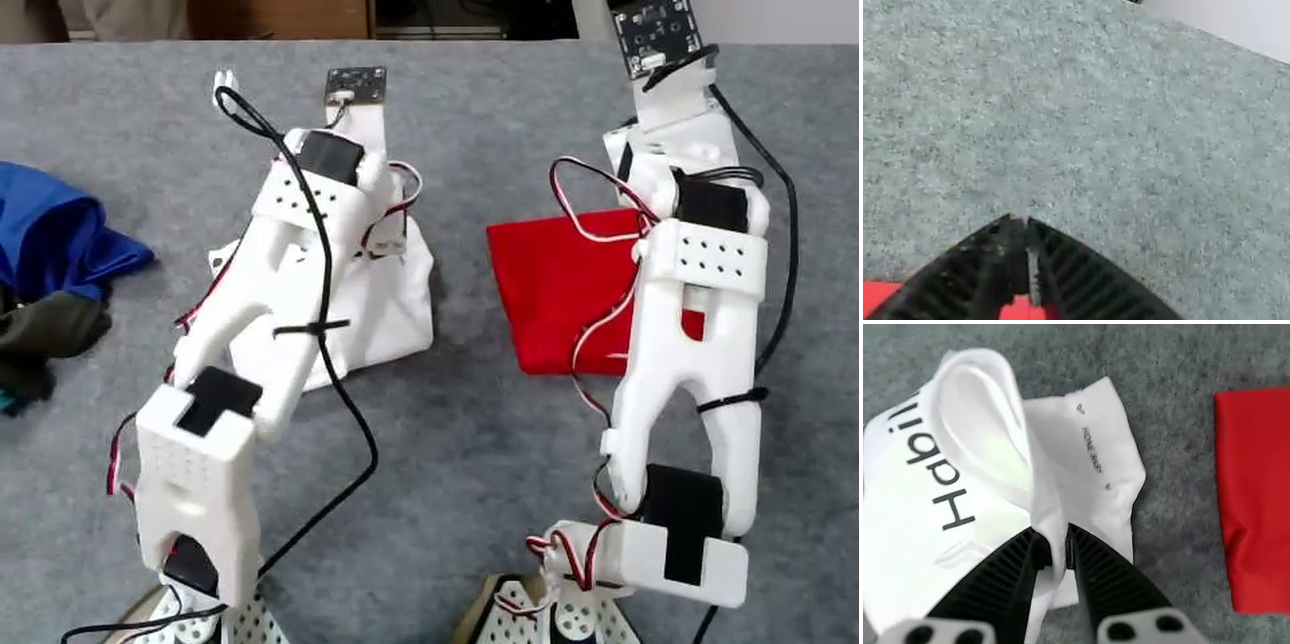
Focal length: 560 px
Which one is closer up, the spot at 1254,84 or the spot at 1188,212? The spot at 1188,212
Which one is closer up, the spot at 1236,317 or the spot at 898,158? The spot at 898,158
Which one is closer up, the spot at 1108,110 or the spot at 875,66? The spot at 875,66
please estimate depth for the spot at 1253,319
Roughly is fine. 34 centimeters
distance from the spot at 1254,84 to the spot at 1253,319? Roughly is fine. 17 centimeters
